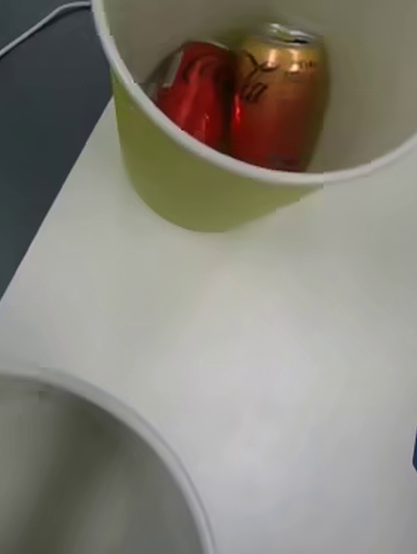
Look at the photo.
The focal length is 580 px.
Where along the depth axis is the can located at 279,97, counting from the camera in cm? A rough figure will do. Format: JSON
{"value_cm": 42}

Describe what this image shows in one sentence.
A view down onto a white surface with a green bin holding two drink cans and part of another open container in the lower left corner.

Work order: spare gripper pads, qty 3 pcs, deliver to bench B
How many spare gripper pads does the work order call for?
3 pcs

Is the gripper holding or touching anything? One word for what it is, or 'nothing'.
Nothing

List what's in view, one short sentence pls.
Two drink cans, a green bin, part of a second container, a white surface and a white cable.

